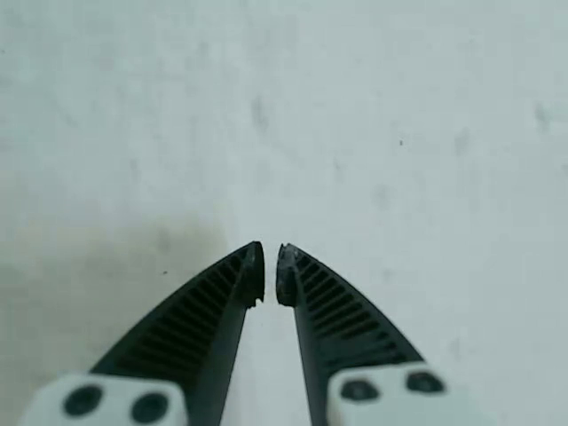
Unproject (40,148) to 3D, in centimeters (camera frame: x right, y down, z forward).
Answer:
(-7.8, -1.9, 13.3)

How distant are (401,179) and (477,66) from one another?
0.079 metres

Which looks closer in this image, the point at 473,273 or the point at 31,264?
the point at 31,264

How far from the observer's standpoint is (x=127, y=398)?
2.78 inches

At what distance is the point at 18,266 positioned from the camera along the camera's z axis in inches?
4.99

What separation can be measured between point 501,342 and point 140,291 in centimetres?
16.5

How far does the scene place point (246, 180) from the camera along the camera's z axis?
15.7 cm

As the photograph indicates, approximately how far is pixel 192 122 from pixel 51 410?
0.351ft

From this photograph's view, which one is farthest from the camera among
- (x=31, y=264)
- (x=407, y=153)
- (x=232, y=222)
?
(x=407, y=153)

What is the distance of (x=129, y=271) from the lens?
0.138 m

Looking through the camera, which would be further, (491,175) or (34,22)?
(491,175)

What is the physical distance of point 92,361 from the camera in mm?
131

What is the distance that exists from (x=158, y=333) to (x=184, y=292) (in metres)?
0.015

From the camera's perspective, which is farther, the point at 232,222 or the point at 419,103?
the point at 419,103

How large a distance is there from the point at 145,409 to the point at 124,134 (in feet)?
0.326

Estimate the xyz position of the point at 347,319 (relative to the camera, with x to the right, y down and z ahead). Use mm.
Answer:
(16, 27, 96)

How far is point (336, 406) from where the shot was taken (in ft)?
0.233

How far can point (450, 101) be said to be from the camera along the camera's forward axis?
198 mm

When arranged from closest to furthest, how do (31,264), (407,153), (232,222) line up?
(31,264) → (232,222) → (407,153)

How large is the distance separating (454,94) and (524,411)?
15.6 centimetres

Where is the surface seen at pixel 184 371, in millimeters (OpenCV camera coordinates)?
(-19, 34, 83)

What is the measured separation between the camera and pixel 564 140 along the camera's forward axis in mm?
223

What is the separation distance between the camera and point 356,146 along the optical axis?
0.176m
